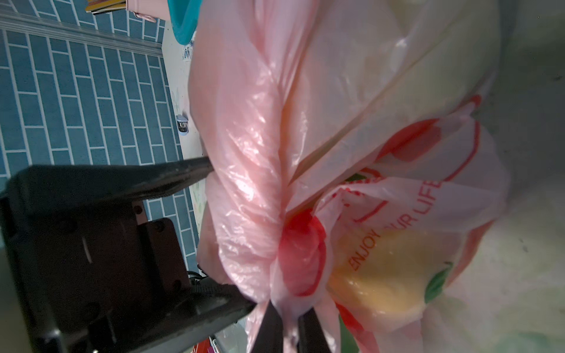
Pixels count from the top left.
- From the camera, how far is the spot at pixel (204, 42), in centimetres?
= 7.1
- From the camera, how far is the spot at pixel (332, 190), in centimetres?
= 7.8
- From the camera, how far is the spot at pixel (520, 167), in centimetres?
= 10.2
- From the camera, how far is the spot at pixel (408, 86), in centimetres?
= 6.7
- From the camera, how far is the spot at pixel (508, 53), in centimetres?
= 9.7
